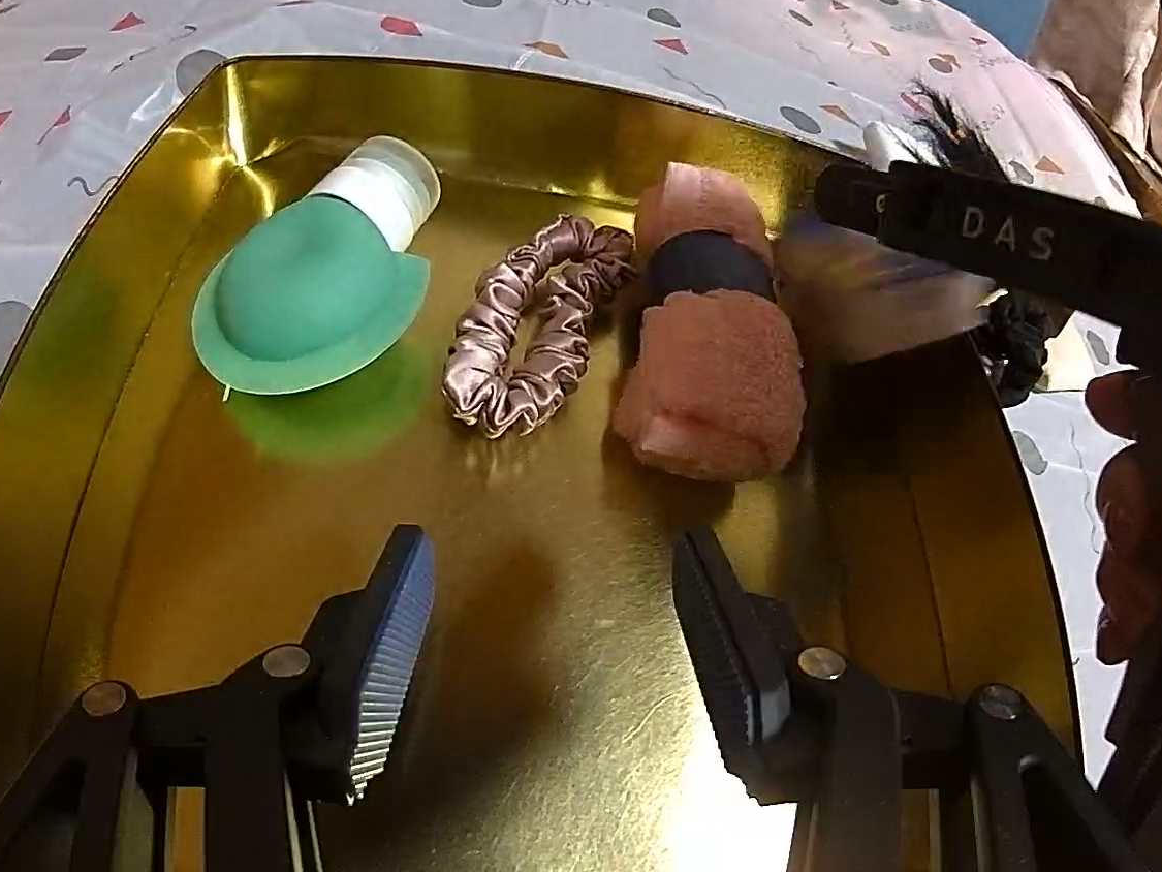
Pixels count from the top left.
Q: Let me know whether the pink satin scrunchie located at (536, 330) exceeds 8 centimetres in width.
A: No
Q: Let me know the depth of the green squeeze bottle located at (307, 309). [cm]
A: 16.2 centimetres
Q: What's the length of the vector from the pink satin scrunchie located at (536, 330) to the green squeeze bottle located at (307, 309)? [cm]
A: 6.9 centimetres
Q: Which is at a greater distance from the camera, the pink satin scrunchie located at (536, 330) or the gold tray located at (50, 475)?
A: The pink satin scrunchie
